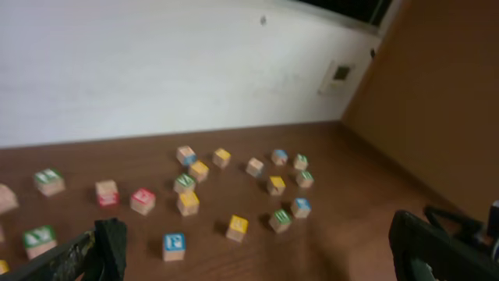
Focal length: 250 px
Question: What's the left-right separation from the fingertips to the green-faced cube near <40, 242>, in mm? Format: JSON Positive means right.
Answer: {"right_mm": -301}

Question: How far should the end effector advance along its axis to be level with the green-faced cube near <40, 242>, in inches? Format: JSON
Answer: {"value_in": 7.4}

